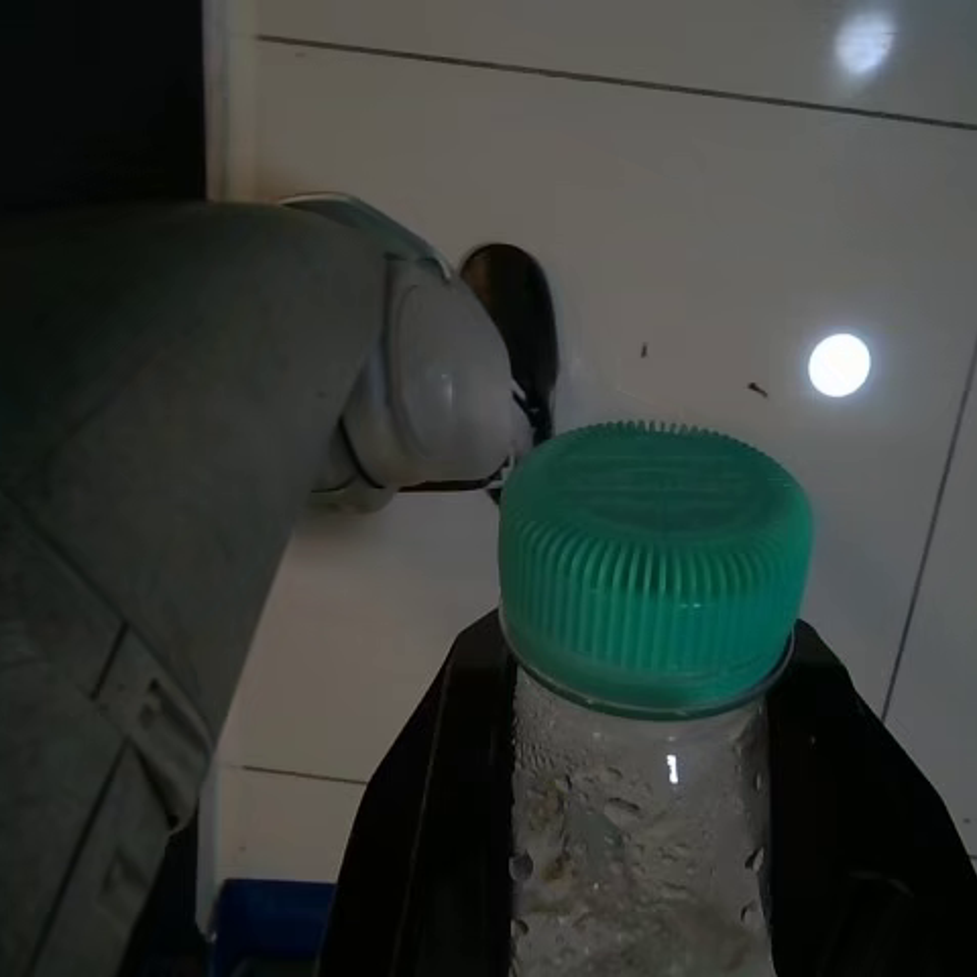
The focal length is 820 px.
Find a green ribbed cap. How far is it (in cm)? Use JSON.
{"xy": [658, 544], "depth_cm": 6.7}
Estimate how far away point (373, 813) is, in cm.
7.6
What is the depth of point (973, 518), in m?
0.63
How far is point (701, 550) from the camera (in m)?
0.07
